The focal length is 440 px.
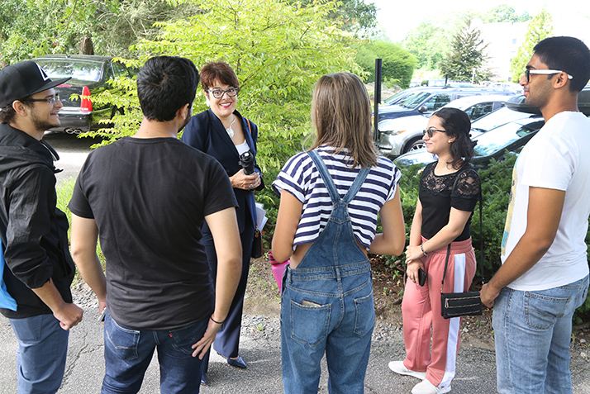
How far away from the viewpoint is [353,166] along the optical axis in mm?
1815

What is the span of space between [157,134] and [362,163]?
0.83 meters

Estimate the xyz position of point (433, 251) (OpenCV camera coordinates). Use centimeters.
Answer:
(90, 35, 283)

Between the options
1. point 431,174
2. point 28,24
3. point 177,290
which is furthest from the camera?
point 28,24

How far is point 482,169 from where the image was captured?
595 cm

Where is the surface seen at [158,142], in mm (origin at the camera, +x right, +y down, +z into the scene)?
(-523, -209, 1670)

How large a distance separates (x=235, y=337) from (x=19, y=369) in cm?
137

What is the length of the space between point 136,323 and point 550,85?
1.98 metres

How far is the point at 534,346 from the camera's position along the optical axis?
6.20ft

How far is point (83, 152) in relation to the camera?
9773 millimetres

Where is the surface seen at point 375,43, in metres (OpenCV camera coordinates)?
(6.22, -11.87, 33.72)

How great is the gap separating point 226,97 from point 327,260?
1.59 meters

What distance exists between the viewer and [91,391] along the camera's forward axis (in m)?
2.92

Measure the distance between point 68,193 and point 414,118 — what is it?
8.39 m

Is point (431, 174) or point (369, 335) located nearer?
point (369, 335)

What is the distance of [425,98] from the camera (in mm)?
14742

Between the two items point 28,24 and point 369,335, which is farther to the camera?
point 28,24

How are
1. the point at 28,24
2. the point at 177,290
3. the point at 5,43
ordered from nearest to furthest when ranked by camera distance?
the point at 177,290 → the point at 5,43 → the point at 28,24

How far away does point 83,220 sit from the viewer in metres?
1.79

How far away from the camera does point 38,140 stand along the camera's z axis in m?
2.10

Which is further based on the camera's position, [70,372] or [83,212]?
[70,372]

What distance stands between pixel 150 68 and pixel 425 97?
14331 millimetres

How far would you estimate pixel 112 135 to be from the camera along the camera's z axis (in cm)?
579
